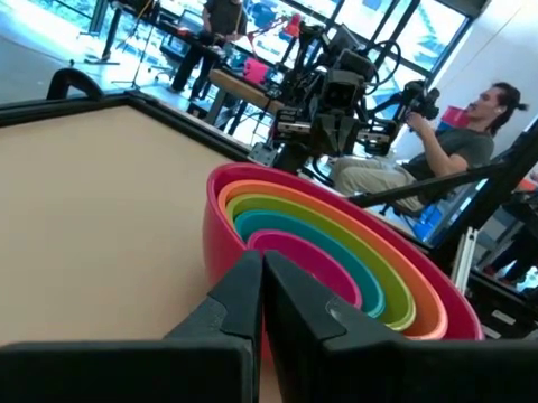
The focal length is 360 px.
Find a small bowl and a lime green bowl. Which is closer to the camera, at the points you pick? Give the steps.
Small bowl: at (303, 252), depth ≈ 39.4 cm
Lime green bowl: at (397, 317), depth ≈ 31.9 cm
Compare the depths: 31.9 < 39.4
Closer to the camera: lime green bowl
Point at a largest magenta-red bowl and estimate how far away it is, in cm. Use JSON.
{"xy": [225, 246], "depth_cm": 27.5}
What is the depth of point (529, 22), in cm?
382.4
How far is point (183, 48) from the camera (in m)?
3.936
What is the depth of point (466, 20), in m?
3.963
